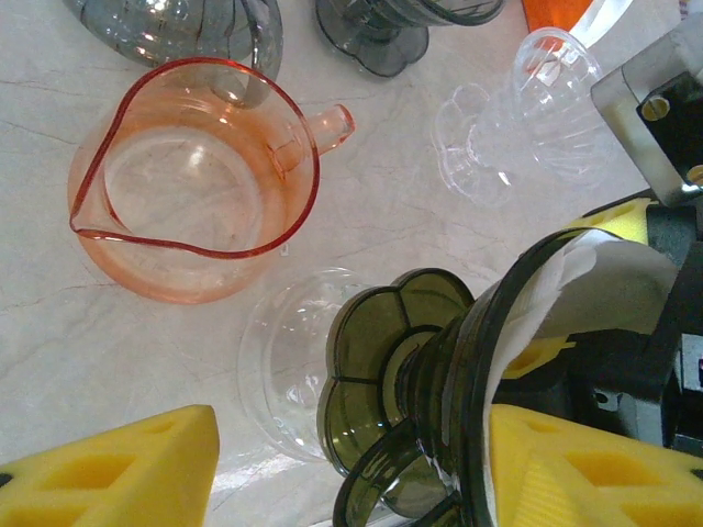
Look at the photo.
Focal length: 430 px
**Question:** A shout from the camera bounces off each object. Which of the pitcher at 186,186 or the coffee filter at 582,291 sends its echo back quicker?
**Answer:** the coffee filter

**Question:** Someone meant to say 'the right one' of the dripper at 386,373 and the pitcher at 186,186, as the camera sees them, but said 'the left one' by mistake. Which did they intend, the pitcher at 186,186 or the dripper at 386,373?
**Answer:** the dripper

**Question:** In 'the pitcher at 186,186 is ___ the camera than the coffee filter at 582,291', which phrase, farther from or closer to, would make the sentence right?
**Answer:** farther from

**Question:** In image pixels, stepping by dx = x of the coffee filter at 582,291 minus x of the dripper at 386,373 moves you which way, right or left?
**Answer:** right

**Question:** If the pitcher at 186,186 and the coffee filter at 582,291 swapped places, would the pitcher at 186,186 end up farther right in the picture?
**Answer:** yes

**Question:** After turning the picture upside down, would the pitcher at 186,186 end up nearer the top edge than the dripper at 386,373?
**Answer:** no

